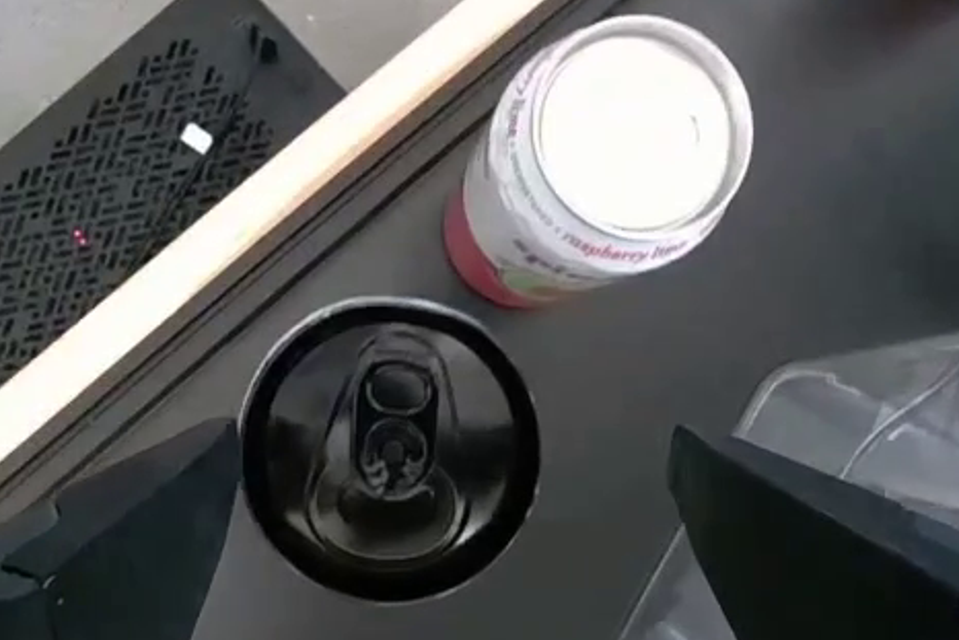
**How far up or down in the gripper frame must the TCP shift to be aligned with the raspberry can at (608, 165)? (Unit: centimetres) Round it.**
up: 4

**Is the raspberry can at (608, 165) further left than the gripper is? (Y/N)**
N.

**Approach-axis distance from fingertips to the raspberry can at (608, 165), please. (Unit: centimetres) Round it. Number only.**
7

